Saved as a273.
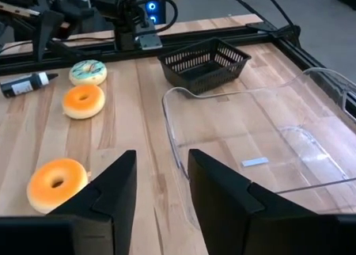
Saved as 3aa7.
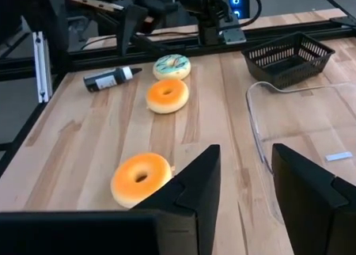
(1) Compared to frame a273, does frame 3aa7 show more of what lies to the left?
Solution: Yes.
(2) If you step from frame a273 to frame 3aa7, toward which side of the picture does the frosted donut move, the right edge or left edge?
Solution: Right edge.
